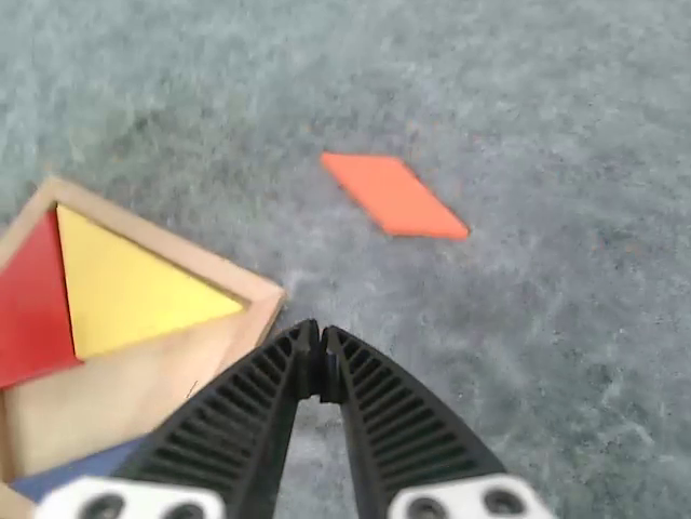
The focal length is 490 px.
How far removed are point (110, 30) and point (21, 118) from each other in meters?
0.066

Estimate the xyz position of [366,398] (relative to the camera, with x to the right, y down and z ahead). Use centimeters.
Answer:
(0.5, 2.9, 10.0)

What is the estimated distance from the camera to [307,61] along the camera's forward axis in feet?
0.832

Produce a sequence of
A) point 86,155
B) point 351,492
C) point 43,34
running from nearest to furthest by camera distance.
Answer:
point 351,492
point 86,155
point 43,34

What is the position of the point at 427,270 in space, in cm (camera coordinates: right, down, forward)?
(3.8, 0.7, 21.7)

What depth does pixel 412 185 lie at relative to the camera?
0.735 feet

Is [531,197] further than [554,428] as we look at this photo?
Yes

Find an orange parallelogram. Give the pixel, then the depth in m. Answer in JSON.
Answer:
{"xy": [394, 195], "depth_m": 0.222}

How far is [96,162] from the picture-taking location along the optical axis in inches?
9.29

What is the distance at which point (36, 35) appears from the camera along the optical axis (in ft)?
0.867

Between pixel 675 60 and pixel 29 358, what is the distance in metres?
0.333

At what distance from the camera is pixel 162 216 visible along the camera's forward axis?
22.6 cm

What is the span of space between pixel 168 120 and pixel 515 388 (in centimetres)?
20.2

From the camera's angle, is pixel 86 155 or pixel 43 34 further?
pixel 43 34

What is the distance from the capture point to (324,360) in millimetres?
122

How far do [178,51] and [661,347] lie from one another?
10.51 inches

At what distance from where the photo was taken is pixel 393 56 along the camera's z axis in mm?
254

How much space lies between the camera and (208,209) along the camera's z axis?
0.746 ft
